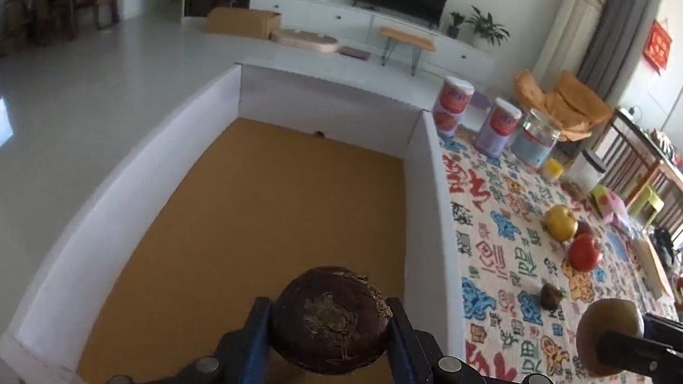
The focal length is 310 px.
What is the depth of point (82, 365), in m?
0.194
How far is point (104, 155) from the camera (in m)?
1.135
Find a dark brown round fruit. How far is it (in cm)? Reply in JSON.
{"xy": [330, 321], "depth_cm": 10.1}
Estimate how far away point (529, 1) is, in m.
1.802
